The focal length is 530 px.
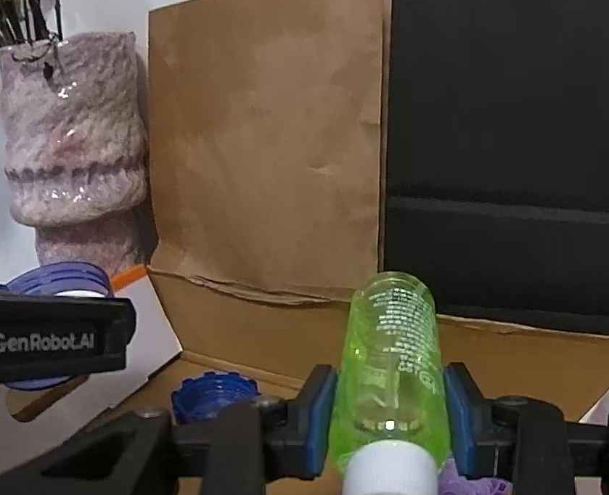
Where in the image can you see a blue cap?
(213, 396)

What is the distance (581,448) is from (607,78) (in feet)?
0.789

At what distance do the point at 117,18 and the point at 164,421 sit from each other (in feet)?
1.580

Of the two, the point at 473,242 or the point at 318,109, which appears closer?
the point at 473,242

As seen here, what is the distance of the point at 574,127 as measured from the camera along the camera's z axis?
0.264 meters

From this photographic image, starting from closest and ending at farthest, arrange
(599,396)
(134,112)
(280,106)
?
1. (599,396)
2. (280,106)
3. (134,112)

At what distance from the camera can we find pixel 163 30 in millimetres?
415

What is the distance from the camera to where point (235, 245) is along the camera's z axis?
1.336 feet

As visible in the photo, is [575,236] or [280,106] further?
[280,106]

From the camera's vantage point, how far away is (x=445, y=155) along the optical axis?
0.970 feet

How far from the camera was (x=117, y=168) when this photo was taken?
0.421 metres

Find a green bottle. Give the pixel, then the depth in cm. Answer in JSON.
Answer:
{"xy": [390, 365], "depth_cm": 12.8}

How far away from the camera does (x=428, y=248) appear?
313 mm

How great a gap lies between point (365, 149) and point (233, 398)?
0.183m

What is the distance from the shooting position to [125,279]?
14.15 inches

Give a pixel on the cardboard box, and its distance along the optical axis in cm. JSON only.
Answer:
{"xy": [533, 356], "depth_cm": 27.1}

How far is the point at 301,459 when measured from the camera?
0.311 ft

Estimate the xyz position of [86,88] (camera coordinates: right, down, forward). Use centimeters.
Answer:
(-17.4, -12.2, 38.5)

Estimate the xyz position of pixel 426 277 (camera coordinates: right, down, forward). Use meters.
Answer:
(0.073, 0.018, 0.318)

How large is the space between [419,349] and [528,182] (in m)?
0.187
